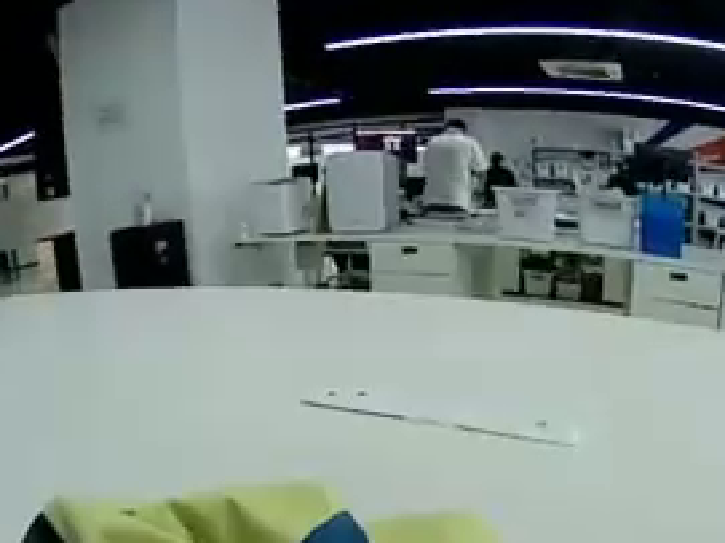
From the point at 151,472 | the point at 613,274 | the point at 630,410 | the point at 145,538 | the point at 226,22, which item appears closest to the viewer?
the point at 145,538

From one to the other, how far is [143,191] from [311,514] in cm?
297.5

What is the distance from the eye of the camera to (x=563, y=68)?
19.325 ft

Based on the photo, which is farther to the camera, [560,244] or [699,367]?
[560,244]

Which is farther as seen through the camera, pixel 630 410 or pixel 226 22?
pixel 226 22

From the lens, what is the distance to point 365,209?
8.637 feet

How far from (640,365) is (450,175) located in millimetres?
3881

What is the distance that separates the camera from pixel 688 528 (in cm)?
34.1

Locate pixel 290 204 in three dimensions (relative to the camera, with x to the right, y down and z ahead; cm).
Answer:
(-34.4, -33.7, 275.8)

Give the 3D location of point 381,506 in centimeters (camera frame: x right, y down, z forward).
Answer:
(1.6, 17.2, 38.7)

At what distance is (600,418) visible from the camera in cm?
54.4

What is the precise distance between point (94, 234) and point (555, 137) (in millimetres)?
5481

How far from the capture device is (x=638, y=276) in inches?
83.45

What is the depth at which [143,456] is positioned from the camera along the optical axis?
1.570 ft

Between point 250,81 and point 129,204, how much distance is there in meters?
1.051

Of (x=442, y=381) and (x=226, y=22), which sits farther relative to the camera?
(x=226, y=22)

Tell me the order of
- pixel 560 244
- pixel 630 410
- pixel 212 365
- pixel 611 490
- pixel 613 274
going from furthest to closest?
pixel 613 274, pixel 560 244, pixel 212 365, pixel 630 410, pixel 611 490

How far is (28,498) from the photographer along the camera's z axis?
395 mm

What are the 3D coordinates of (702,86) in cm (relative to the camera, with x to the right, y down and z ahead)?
(397.5, -248.9, 561.1)

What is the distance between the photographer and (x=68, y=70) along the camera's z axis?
306.4 centimetres

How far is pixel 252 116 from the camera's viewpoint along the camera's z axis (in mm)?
3327

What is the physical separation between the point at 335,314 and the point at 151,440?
1.819 feet

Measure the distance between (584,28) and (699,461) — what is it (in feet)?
16.141
